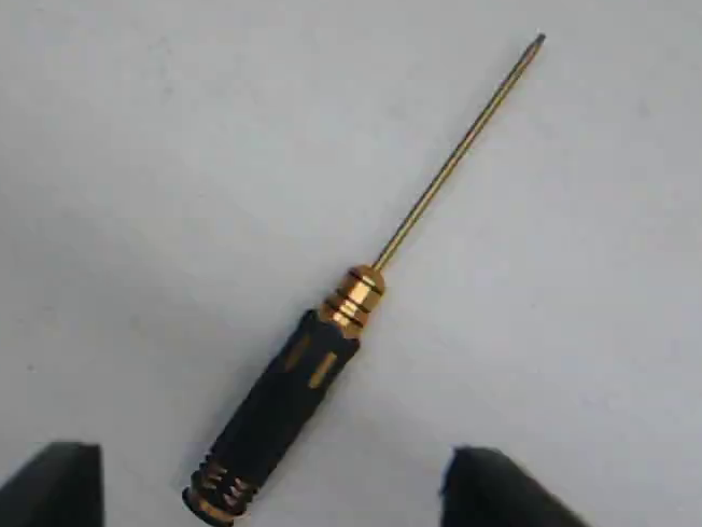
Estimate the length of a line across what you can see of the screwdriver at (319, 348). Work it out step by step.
Real size ≈ 16.8 cm
Endpoints: (201, 518), (535, 38)
Apparent size = √((535 - 201)² + (518 - 38)²) = 585 px
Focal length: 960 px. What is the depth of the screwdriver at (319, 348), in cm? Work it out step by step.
Depth = focal length · real size / apparent size = 960 · 16.8 / 585 = 27.6 cm
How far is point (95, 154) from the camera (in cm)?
29.2
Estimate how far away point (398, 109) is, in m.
0.282
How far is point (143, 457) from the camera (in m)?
0.291
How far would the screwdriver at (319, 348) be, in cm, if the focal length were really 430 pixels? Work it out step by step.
Depth = focal length · real size / apparent size = 430 · 16.8 / 585 = 12.3 cm
